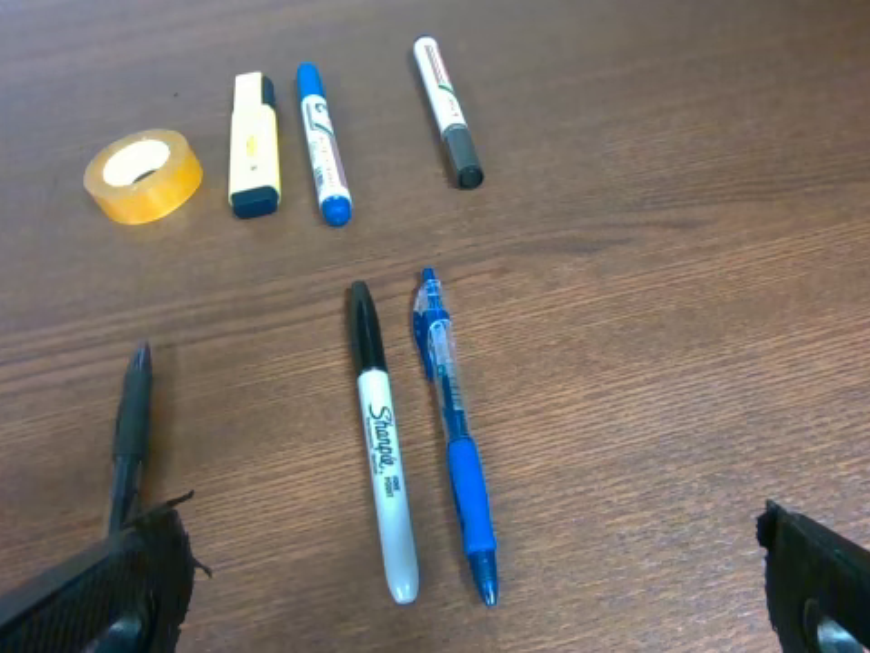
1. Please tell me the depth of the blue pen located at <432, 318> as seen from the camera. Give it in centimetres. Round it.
25 centimetres
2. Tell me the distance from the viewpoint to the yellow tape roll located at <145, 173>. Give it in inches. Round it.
12 inches
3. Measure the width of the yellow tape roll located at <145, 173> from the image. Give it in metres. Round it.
0.05 metres
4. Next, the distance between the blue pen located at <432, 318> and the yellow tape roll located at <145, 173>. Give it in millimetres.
184 millimetres
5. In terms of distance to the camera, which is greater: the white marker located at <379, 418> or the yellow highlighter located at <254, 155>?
the yellow highlighter
